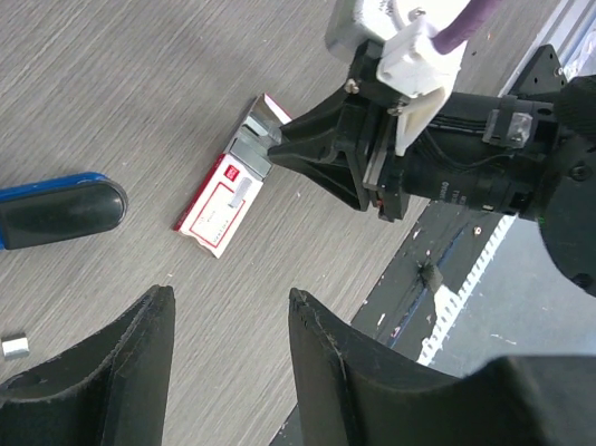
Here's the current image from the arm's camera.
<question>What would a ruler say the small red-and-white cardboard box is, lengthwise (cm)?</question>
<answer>12.0</answer>
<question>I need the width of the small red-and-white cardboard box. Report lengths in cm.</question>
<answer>4.0</answer>
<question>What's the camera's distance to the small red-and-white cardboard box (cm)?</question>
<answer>31.9</answer>
